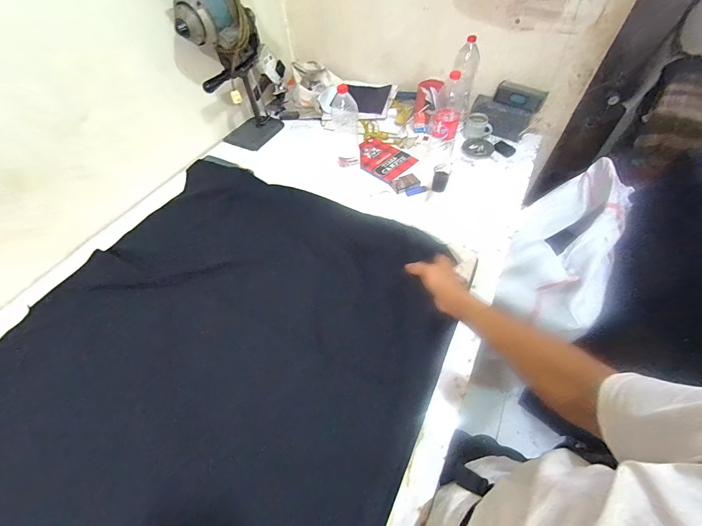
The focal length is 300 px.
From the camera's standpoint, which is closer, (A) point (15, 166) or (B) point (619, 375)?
(B) point (619, 375)

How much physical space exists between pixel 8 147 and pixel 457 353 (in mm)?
1224

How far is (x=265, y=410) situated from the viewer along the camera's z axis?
66.1cm

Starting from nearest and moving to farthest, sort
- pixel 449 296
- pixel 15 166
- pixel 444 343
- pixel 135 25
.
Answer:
pixel 449 296
pixel 444 343
pixel 15 166
pixel 135 25

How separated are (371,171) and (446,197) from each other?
0.959ft

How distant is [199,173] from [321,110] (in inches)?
24.30

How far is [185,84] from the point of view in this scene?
107.2 centimetres

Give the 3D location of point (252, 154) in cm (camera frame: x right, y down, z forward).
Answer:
(-41.2, -45.4, 124.3)

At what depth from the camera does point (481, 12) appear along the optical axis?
3.464ft

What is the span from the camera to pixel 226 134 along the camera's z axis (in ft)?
4.34

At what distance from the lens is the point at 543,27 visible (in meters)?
1.02

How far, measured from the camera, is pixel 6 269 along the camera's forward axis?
32.91 inches

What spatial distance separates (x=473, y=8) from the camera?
1.05m

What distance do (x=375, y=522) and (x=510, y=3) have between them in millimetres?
1523

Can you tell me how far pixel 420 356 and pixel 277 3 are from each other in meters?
1.59

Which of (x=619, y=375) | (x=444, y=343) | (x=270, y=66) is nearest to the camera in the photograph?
(x=619, y=375)

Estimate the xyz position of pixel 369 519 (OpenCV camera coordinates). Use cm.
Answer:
(3.4, 47.6, 55.4)

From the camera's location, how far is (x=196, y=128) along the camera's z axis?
45.97 inches

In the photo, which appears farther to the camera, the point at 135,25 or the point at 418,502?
the point at 135,25

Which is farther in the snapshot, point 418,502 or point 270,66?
point 270,66

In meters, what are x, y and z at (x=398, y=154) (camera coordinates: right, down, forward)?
(0.184, -0.425, 1.162)

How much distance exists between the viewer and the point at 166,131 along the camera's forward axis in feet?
3.48

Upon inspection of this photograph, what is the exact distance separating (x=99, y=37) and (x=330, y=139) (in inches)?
28.73
